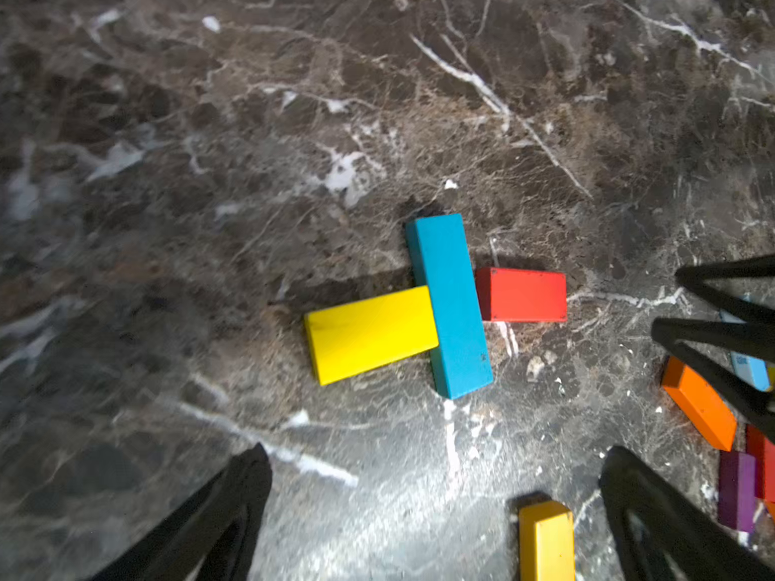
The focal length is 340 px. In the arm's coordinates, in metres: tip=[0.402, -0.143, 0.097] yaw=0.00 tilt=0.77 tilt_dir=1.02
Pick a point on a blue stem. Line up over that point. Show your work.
Blue stem: pixel (449, 305)
Spot straight below the gripper: (355, 406)
Gap right in the picture: about 0.045 m
Gap up in the picture: about 0.046 m
Picture right, in the arm's axes = (cos(yaw), sin(yaw)) = (cos(0.00), sin(0.00)) = (1.000, 0.000)
Picture up, in the arm's axes = (-sin(yaw), cos(yaw)) = (0.000, 1.000)
Move = gap right * picture right + gap up * picture up = 0.045 * (1.000, 0.000) + 0.046 * (0.000, 1.000) = (0.045, 0.046) m
Target = tip + move = (0.402, -0.143) + (0.045, 0.046) = (0.447, -0.097) m
Length of the move = sqrt(0.045^2 + 0.046^2) = 0.064 m
Already lined up (within 0.02 m)? 0.064 >= 0.02, so no
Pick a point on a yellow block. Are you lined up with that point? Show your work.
Yellow block: pixel (371, 333)
Spot straight below the gripper: (355, 406)
Gap right in the picture: about 0.003 m
Gap up in the picture: about 0.033 m
Picture right, in the arm's axes = (cos(yaw), sin(yaw)) = (cos(0.00), sin(0.00)) = (1.000, 0.000)
Picture up, in the arm's axes = (-sin(yaw), cos(yaw)) = (0.000, 1.000)
Move = gap right * picture right + gap up * picture up = 0.003 * (1.000, 0.000) + 0.033 * (0.000, 1.000) = (0.003, 0.033) m
Target = tip + move = (0.402, -0.143) + (0.003, 0.033) = (0.405, -0.110) m
Length of the move = sqrt(0.003^2 + 0.033^2) = 0.033 m
Lined up (within 0.02 m)? 0.033 >= 0.02, so no
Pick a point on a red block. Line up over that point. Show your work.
Red block: pixel (522, 295)
Spot straight below the gripper: (355, 406)
Gap right in the picture: about 0.095 m
Gap up in the picture: about 0.053 m
Picture right, in the arm's axes = (cos(yaw), sin(yaw)) = (cos(0.00), sin(0.00)) = (1.000, 0.000)
Picture up, in the arm's axes = (-sin(yaw), cos(yaw)) = (0.000, 1.000)
Move = gap right * picture right + gap up * picture up = 0.095 * (1.000, 0.000) + 0.053 * (0.000, 1.000) = (0.095, 0.053) m
Target = tip + move = (0.402, -0.143) + (0.095, 0.053) = (0.497, -0.090) m
Length of the move = sqrt(0.095^2 + 0.053^2) = 0.109 m
Already lined up (within 0.02 m)? 0.109 >= 0.02, so no
